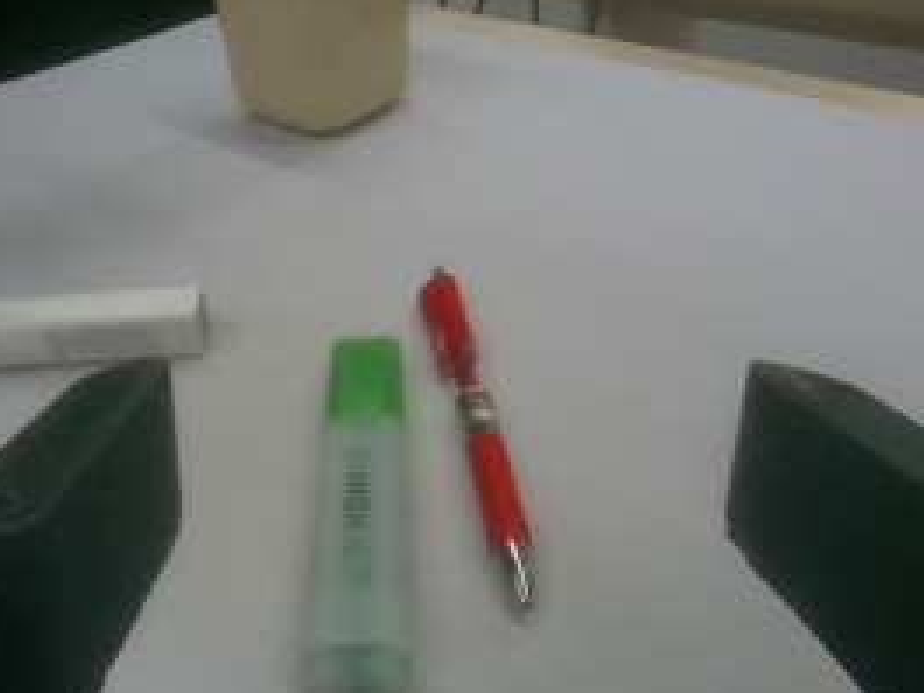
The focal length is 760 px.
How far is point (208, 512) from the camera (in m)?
0.218
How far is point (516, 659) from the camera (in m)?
0.179
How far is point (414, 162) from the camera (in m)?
0.389
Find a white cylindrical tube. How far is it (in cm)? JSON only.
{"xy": [141, 323], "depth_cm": 26.5}
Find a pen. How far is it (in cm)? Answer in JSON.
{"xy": [453, 348], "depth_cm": 25.6}
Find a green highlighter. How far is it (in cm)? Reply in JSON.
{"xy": [355, 663], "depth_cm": 16.6}
